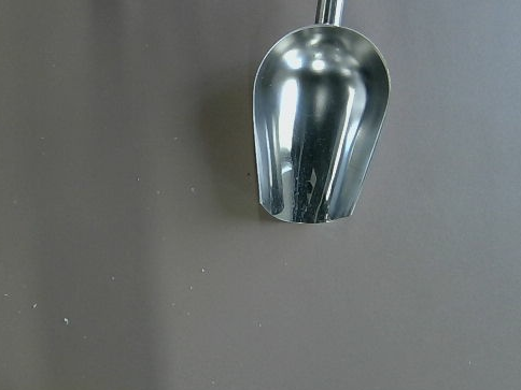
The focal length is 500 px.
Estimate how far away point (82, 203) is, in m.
0.391
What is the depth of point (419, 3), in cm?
39.3
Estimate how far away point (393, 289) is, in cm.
38.5
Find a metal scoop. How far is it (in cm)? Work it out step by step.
Pixel: (319, 127)
Opposite edges: (261, 64), (384, 64)
Span in pixels = 384 - 261 = 123 px
Actual span ≈ 8.6 cm
Distance from the camera = focal length · actual span / span in pixels = 500 · 8.6 / 123 = 35.0 cm
